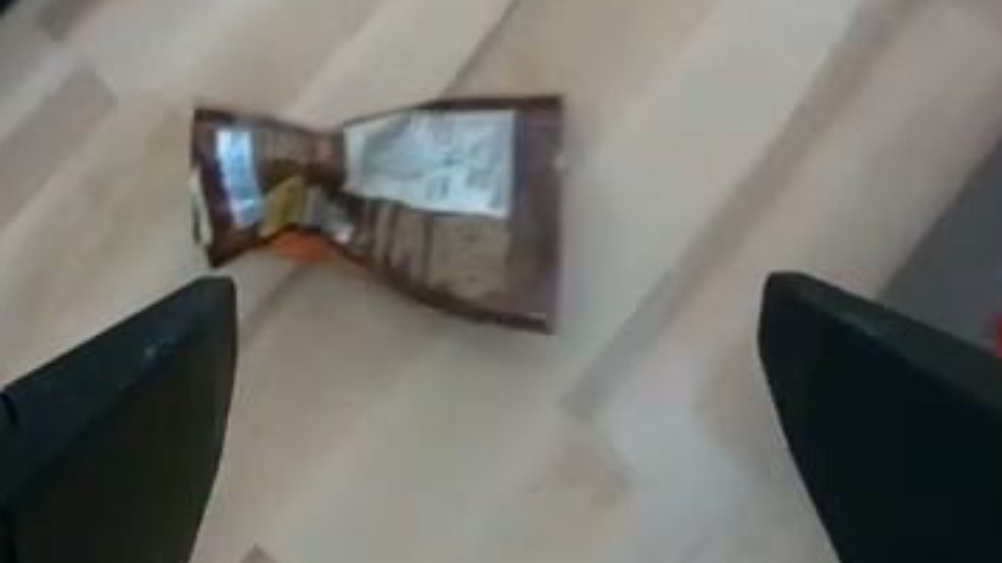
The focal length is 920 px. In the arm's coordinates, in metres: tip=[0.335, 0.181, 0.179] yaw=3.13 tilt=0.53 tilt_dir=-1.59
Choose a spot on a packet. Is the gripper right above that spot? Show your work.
Packet: at (389, 212)
Where the gripper would land: (453, 316)
Error right in the image ~ -0.020 m
Error up in the image ~ 0.032 m
Image right, in the arm's axes = (cos(yaw), sin(yaw)) = (cos(3.13), sin(3.13)) = (-1.000, 0.012)
Image up, in the arm's axes = (-sin(yaw), cos(yaw)) = (-0.012, -1.000)
Move = error right * image right + error up * image up = -0.020 * (-1.000, 0.012) + 0.032 * (-0.012, -1.000) = (0.020, -0.032) m
Target = tip + move = (0.335, 0.181) + (0.020, -0.032) = (0.355, 0.149) m
Distance to move = sqrt(0.020**2 + (-0.032)**2) = 0.038 m
Lined up (within 0.02 m)? 0.038 >= 0.02, so no
